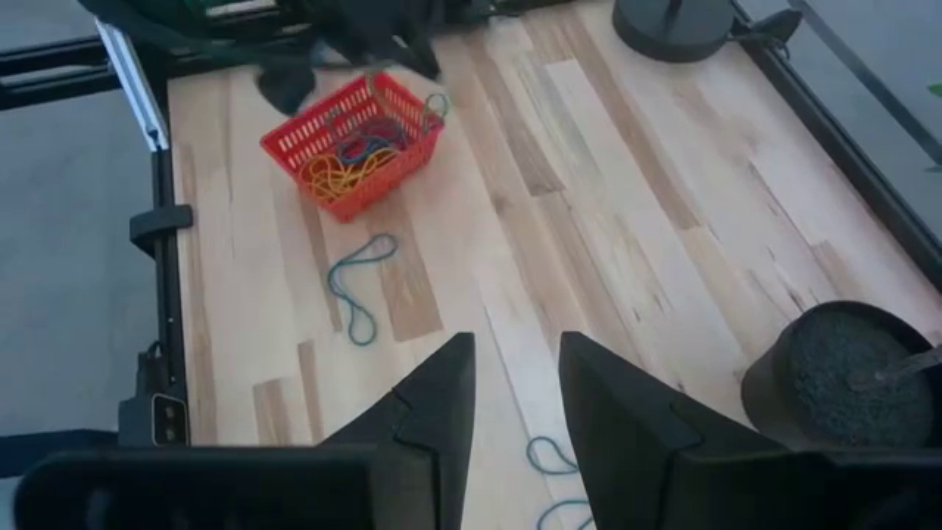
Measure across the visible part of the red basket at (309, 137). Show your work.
Real span ≈ 11.7 cm
Opposite edges: (326, 98), (391, 187)
Span in pixels = √((391 − 326)² + (187 − 98)²) = 110 px
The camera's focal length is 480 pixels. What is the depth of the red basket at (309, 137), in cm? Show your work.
Depth = focal length × real span / span in pixels = 480 × 11.7 / 110 = 51.1 cm
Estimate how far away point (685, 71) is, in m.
0.611
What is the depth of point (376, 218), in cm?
49.9
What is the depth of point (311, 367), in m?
0.429
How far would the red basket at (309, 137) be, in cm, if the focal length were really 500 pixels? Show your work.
Depth = focal length × real span / span in pixels = 500 × 11.7 / 110 = 53.2 cm
